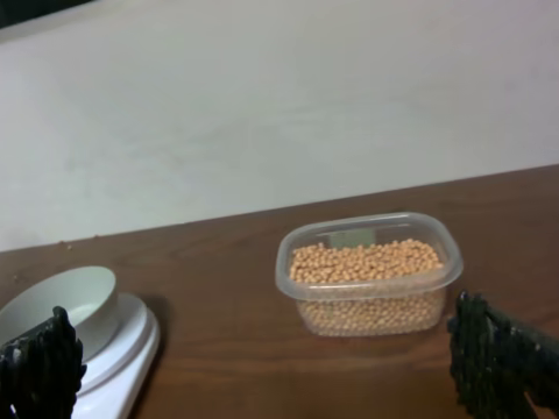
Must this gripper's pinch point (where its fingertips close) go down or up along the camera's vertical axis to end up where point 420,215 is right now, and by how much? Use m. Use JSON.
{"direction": "up", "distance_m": 0.028}

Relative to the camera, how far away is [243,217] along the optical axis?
25.15 inches

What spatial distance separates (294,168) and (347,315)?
1.070 ft

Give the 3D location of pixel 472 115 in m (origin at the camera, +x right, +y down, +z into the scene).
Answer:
(0.282, -0.138, 0.570)

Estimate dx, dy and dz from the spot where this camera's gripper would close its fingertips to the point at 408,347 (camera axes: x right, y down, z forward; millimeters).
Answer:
(117, 85, 238)

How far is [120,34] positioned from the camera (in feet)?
1.773

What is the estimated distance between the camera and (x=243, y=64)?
0.552 m

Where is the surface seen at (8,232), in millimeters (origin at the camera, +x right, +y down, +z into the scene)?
(-525, 44, 695)

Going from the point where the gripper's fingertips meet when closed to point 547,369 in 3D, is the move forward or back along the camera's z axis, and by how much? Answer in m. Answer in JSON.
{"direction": "back", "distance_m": 0.028}

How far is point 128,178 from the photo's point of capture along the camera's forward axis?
2.086 feet

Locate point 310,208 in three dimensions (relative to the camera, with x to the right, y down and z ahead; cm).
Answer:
(4.9, -0.1, 62.2)

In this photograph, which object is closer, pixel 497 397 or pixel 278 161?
pixel 497 397

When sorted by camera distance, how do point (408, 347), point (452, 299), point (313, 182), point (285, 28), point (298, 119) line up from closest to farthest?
point (408, 347)
point (452, 299)
point (285, 28)
point (298, 119)
point (313, 182)

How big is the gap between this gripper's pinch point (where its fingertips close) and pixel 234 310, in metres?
0.342

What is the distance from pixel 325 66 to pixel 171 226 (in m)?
0.371

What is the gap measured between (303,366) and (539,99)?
50.9 centimetres

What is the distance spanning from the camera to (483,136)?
58.3 centimetres

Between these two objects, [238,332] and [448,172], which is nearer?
[238,332]

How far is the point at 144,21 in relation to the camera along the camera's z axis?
20.93 inches

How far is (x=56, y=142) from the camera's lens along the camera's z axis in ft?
2.014

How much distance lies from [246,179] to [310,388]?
379 millimetres

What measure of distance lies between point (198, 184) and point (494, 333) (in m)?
0.587

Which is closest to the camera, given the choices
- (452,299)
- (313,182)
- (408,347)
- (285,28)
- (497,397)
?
(497,397)

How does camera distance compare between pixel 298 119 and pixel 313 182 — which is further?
pixel 313 182

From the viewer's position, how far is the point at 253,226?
60.4cm

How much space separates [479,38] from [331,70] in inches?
7.92

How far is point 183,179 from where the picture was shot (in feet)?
2.074
